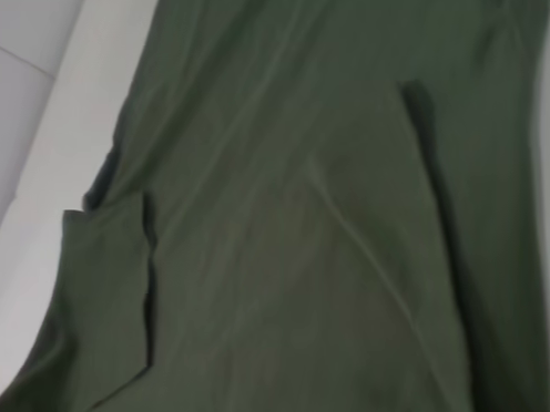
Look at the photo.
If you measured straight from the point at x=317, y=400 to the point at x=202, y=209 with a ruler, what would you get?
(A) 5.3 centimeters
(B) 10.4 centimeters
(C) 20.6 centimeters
(C) 20.6 centimeters
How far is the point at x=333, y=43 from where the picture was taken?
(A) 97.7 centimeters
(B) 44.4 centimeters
(B) 44.4 centimeters
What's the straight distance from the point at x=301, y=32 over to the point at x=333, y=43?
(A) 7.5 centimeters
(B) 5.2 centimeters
(B) 5.2 centimeters
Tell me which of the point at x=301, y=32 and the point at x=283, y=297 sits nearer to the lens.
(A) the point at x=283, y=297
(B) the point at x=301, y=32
(A) the point at x=283, y=297
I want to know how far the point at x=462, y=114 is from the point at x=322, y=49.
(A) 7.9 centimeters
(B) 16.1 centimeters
(B) 16.1 centimeters
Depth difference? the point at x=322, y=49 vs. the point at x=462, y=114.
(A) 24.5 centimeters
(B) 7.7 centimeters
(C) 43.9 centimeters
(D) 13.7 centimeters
(D) 13.7 centimeters
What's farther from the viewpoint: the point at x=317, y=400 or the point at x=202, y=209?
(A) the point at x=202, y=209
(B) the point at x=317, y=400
(A) the point at x=202, y=209
